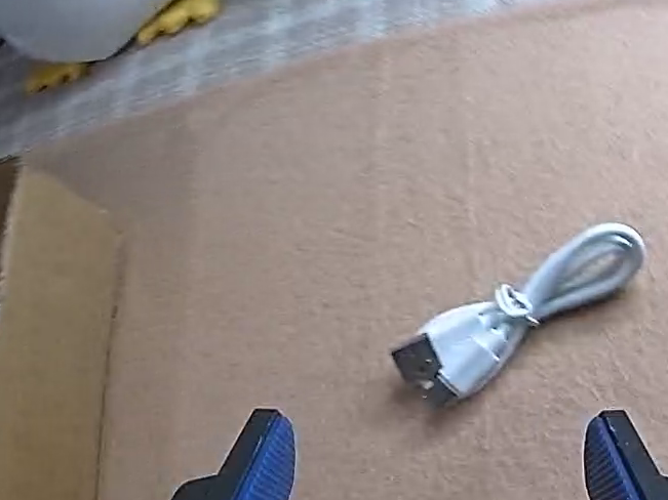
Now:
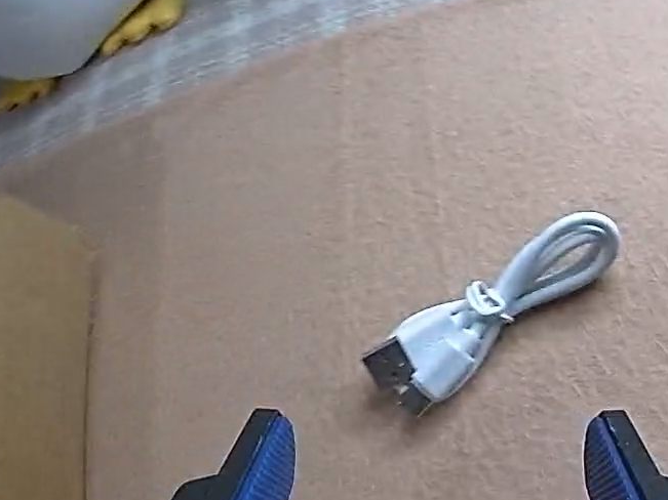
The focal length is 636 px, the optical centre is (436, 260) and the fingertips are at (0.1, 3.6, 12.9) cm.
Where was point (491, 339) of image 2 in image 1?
[516, 341]
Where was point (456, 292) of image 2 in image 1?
[483, 294]
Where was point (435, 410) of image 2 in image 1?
[459, 406]
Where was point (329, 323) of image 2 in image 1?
[357, 318]
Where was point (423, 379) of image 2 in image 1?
[449, 375]
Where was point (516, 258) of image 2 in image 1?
[544, 265]
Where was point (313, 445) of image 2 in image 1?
[334, 436]
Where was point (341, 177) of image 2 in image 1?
[374, 178]
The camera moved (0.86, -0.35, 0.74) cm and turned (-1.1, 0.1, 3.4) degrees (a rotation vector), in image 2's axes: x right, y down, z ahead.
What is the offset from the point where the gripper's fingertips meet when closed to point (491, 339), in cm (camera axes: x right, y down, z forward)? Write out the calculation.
Match in image 1: (516, 341)
Lens distortion: small
With the camera's turn undone = (516, 341) rotated by (1.1, -0.1, -3.4) degrees = (519, 324)
Parallax in x = 519 - 491 = 28 px
Pixels from centre = 519 - 436 = 83 px
Depth = (focal length × move right - pixels from centre × move ahead) / parallax = (636 × 0.86 - 83 × 0.74) / 28 = (546.96 - 61.42) / 28 = 485.54 / 28 = 17.3 cm
Right of the camera = (x - centre x) × depth / focal length = (491 - 436) × 17.3 / 636 = 1.5 cm
Down from the camera = (y - centre y) × depth / focal length = (339 - 260) × 17.3 / 636 = 2.1 cm
From the fingertips = (right, down, depth) - fingertips = (1.5, 2.1, 17.3) - (0.1, 3.6, 12.9) = (1.4, -1.5, 4.4) cm
If I closed now, would that point be between the fingertips? no
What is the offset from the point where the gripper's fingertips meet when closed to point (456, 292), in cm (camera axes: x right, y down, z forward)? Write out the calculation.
Match in image 1: (483, 294)
Lens distortion: small
With the camera's turn undone = (483, 294) rotated by (1.1, -0.1, -3.4) degrees = (483, 279)
Parallax in x = 483 - 456 = 27 px
Pixels from centre = 483 - 436 = 47 px
Depth = (focal length × move right - pixels from centre × move ahead) / parallax = (636 × 0.86 - 47 × 0.74) / 27 = (546.96 - 34.78) / 27 = 512.18 / 27 = 19.0 cm
Right of the camera = (x - centre x) × depth / focal length = (456 - 436) × 19.0 / 636 = 0.6 cm
Down from the camera = (y - centre y) × depth / focal length = (292 - 260) × 19.0 / 636 = 1.0 cm
From the fingertips = (right, down, depth) - fingertips = (0.6, 1.0, 19.0) - (0.1, 3.6, 12.9) = (0.5, -2.6, 6.1) cm
If I closed now, would that point be between the fingertips? no
